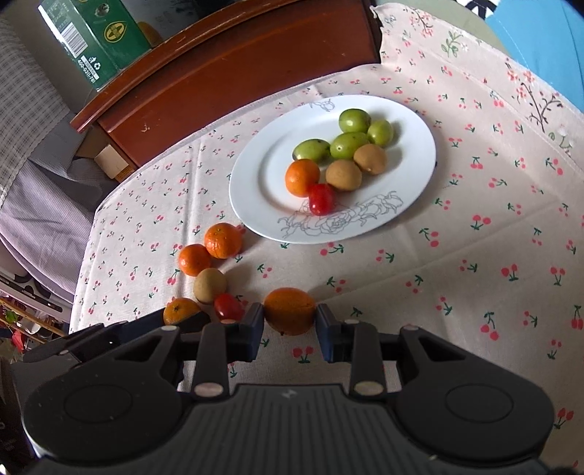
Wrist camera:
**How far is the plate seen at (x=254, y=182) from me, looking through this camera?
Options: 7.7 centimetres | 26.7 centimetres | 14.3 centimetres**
26.7 centimetres

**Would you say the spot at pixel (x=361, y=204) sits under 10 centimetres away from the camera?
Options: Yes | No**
No

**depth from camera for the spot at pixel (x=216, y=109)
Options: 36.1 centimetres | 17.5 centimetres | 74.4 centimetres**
36.1 centimetres

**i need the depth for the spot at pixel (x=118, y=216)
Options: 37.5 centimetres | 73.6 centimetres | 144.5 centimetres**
37.5 centimetres

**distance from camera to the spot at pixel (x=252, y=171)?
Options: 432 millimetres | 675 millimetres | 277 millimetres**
277 millimetres

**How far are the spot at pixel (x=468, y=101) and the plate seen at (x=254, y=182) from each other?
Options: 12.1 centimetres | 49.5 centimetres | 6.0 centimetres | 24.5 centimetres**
24.5 centimetres

